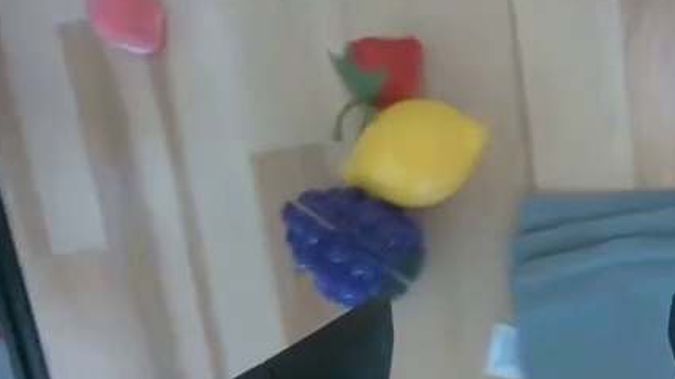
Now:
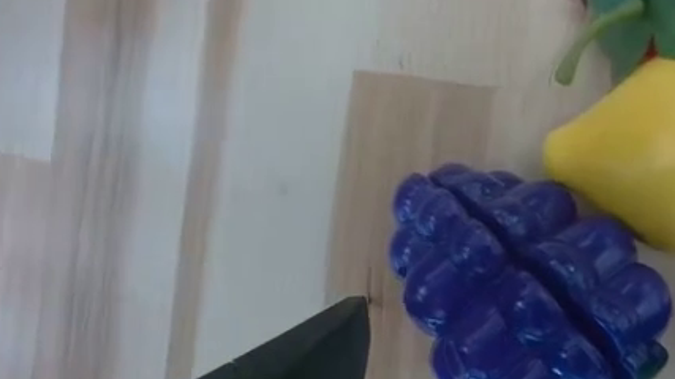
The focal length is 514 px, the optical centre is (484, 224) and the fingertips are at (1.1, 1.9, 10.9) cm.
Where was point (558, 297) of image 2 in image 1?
[351, 242]
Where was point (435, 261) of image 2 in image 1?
[304, 241]
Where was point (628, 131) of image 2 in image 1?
[366, 159]
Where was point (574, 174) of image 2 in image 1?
[357, 182]
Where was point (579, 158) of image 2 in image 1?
[355, 175]
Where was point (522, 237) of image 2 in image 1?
[335, 220]
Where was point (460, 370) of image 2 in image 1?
[322, 281]
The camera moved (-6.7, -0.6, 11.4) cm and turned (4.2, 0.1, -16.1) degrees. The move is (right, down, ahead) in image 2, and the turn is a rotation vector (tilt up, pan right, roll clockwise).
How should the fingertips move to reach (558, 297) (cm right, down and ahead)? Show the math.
Same point in image 1: (351, 242)
Lens distortion: small
With the camera's turn undone = (351, 242) rotated by (-4.2, -0.1, 16.1) degrees = (345, 241)
Parallax in x = 345 - 558 = -213 px
Pixels from centre = 345 - 484 = -139 px
Depth = (focal length · move right - pixels from centre · move ahead) / parallax = (514 · (-6.7) - (-139) · 11.4) / (-213) = (-3443.8 - (-1584.6)) / (-213) = -1859.2 / (-213) = 8.7 cm
Right of the camera = (x - centre x) · depth / focal length = (558 - 484) · 8.7 / 514 = 1.3 cm
Down from the camera = (y - centre y) · depth / focal length = (297 - 224) · 8.7 / 514 = 1.2 cm
Offset = (right, down, depth) - fingertips = (1.3, 1.2, 8.7) - (1.1, 1.9, 10.9) = (0.2, -0.7, -2.2) cm
Between the fingers? maybe
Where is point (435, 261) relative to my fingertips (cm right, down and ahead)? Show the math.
Same point in image 1: (304, 241)
Lens distortion: small
With the camera's turn undone = (304, 241) rotated by (-4.2, -0.1, 16.1) degrees = (300, 227)
Parallax in x = 300 - 435 = -135 px
Pixels from centre = 300 - 484 = -184 px
Depth = (focal length · move right - pixels from centre · move ahead) / parallax = (514 · (-6.7) - (-184) · 11.4) / (-135) = (-3443.8 - (-2097.6)) / (-135) = -1346.2 / (-135) = 10.0 cm
Right of the camera = (x - centre x) · depth / focal length = (435 - 484) · 10.0 / 514 = -1.0 cm
Down from the camera = (y - centre y) · depth / focal length = (261 - 224) · 10.0 / 514 = 0.7 cm
Offset = (right, down, depth) - fingertips = (-1.0, 0.7, 10.0) - (1.1, 1.9, 10.9) = (-2.1, -1.2, -0.9) cm
Between the fingers? maybe
